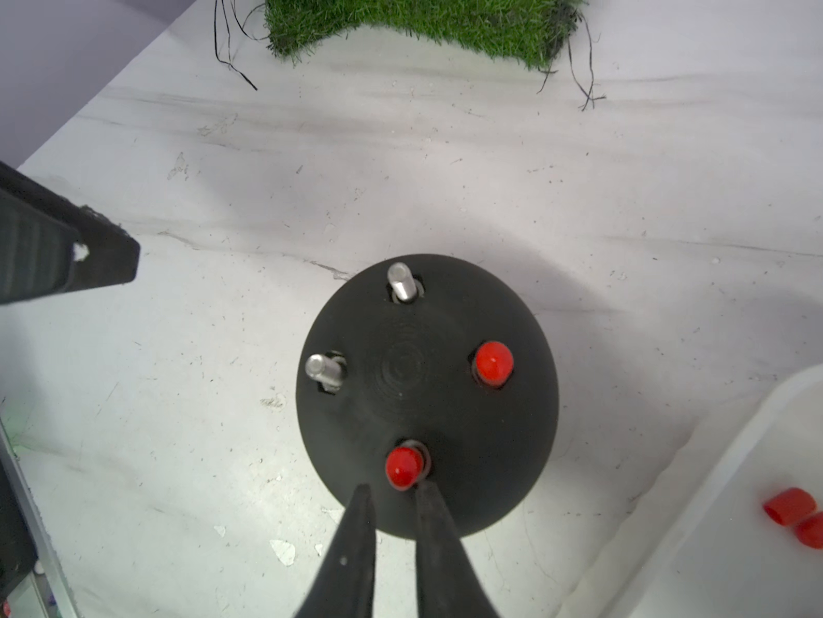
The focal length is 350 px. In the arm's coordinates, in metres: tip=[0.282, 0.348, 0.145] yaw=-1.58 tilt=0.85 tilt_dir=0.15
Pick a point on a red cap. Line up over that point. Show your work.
Red cap: pixel (494, 359)
Where the gripper would land: (394, 500)
Gap right in the image ≈ 0.031 m
Gap up in the image ≈ 0.036 m
Image right, in the arm's axes = (cos(yaw), sin(yaw)) = (cos(-1.58), sin(-1.58)) = (-0.009, -1.000)
Image up, in the arm's axes = (-sin(yaw), cos(yaw)) = (1.000, -0.009)
Move = gap right · image right + gap up · image up = 0.031 · (-0.009, -1.000) + 0.036 · (1.000, -0.009) = (0.036, -0.031) m
New position = tip + move = (0.282, 0.348) + (0.036, -0.031) = (0.318, 0.317) m
Length of the move = √(0.036² + (-0.031)²) = 0.048 m
Lined up already (within 0.02 m)? 0.048 ≥ 0.02, so no
